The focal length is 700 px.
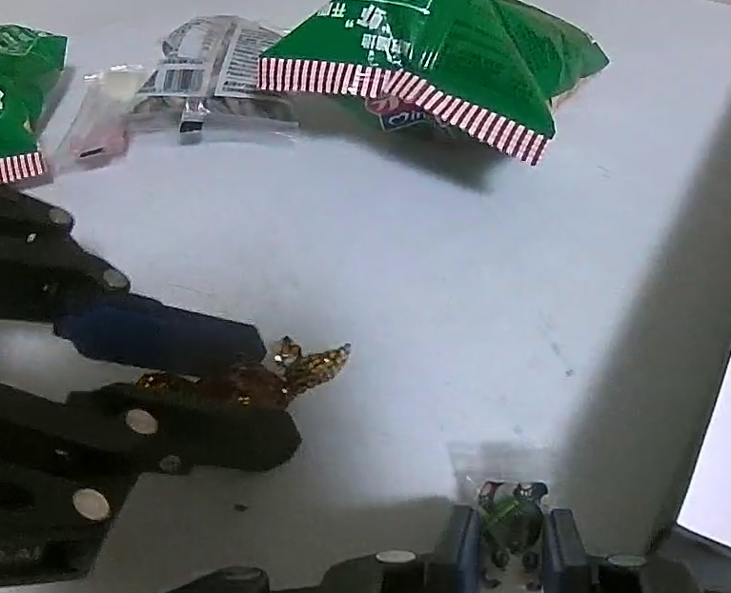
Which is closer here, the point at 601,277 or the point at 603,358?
the point at 603,358

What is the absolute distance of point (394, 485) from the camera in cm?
17.9

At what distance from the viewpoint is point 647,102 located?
0.31 m

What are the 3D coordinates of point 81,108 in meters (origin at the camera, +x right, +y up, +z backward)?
(-0.142, 0.092, -0.321)

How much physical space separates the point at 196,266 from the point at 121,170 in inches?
3.12

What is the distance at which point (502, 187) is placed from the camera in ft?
0.87

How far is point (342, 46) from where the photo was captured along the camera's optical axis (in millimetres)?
241

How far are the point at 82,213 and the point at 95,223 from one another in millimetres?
11

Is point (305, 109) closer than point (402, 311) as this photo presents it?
No

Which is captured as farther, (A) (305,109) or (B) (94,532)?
(A) (305,109)

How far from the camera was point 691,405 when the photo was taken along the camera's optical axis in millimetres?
189

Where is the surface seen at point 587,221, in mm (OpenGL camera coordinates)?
(80, 28, -249)

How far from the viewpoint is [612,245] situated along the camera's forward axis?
0.786ft

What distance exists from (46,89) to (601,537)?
0.31 meters

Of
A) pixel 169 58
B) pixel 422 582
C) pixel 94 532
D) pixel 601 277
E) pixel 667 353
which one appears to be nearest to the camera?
pixel 422 582

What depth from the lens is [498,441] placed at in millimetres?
186

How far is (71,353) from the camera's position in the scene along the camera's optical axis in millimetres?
220

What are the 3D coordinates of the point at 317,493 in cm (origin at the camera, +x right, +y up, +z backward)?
(-1.3, -5.0, -17.9)

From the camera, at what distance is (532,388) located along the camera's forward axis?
0.20 metres

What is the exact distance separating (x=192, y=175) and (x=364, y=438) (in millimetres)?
147

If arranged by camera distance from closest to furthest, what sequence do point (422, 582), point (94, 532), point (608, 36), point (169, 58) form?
point (422, 582) → point (94, 532) → point (169, 58) → point (608, 36)

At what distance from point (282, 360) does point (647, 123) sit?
200 millimetres
